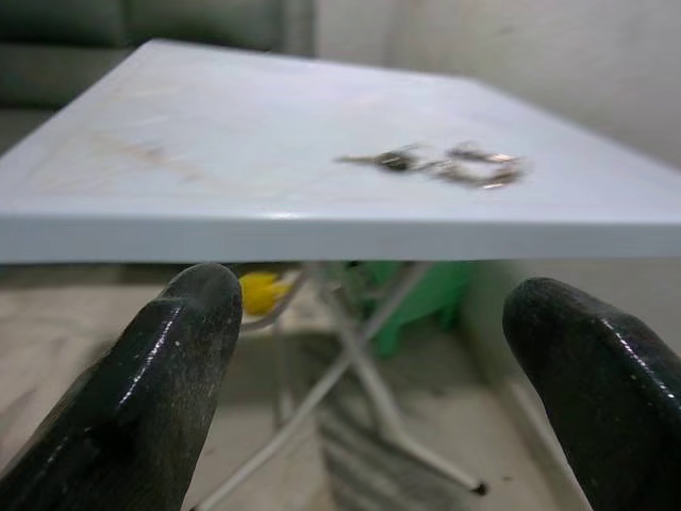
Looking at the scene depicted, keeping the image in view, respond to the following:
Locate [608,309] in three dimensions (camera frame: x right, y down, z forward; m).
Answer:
(0.047, 0.010, 0.078)

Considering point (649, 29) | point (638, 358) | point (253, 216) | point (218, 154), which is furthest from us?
point (649, 29)

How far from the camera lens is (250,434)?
0.933m

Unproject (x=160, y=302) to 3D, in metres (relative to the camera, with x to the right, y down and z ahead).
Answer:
(-0.033, 0.008, 0.077)

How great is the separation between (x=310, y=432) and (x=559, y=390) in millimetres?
959

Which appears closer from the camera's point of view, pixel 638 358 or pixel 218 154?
pixel 638 358

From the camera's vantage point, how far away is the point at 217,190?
354 mm

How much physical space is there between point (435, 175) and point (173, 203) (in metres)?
0.252

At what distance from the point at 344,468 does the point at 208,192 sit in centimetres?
75.3

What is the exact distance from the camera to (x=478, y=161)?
48.6 centimetres

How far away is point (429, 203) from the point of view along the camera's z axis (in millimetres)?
381

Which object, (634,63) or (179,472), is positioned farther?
(634,63)

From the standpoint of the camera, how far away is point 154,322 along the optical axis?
0.070m

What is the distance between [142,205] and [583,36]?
94.7 cm

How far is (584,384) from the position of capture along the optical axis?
7.4 cm

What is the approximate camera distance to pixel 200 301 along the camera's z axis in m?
0.080

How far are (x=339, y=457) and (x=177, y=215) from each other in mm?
772

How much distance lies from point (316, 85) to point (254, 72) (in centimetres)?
11.9

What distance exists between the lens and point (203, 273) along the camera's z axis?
9.3 cm

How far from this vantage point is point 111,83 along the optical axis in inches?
22.83

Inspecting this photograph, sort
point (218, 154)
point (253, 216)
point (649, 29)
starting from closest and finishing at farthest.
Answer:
point (253, 216) → point (218, 154) → point (649, 29)

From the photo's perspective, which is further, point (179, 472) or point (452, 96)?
point (452, 96)

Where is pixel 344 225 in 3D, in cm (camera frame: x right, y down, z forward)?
(0.0, -2.3, 33.5)
